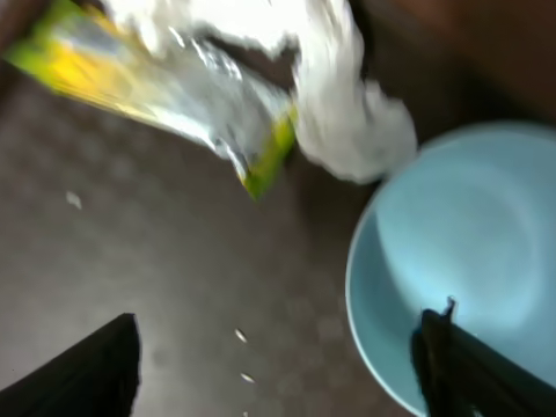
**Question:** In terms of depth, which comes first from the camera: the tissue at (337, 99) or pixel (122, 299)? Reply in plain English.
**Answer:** Of pixel (122, 299) and the tissue at (337, 99), the one nearer the lens is the tissue at (337, 99).

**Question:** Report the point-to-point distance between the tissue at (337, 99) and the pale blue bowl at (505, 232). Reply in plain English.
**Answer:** distance from the tissue at (337, 99) to the pale blue bowl at (505, 232) is roughly 10.9 centimetres

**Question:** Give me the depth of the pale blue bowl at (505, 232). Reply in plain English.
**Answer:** The pale blue bowl at (505, 232) appears at a camera distance of 19.0 centimetres.

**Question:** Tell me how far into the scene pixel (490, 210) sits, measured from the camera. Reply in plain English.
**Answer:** The camera sees pixel (490, 210) at a depth of 18.9 centimetres.

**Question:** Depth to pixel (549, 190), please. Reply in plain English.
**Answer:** Along the camera's viewing axis, pixel (549, 190) is 17.1 centimetres out.

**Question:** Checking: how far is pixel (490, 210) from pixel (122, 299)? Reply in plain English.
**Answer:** Between pixel (490, 210) and pixel (122, 299), the distance is 19.2 centimetres.

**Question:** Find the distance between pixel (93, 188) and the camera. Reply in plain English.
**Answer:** Pixel (93, 188) lies at roughly 19.0 centimetres from the camera.

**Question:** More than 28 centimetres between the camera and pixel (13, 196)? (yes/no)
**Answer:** no

